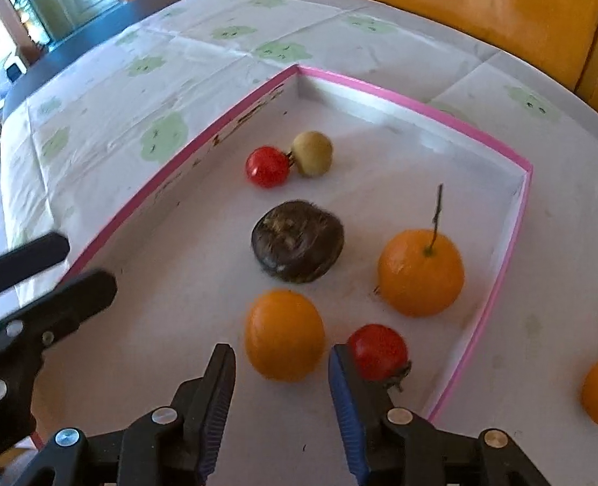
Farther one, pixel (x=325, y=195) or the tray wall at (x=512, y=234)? That's pixel (x=325, y=195).
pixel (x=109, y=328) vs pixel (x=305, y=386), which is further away Pixel (x=109, y=328) is further away.
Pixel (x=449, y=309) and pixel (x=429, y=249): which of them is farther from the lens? It's pixel (x=449, y=309).
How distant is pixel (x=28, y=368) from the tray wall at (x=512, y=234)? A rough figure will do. About 21 cm apart.
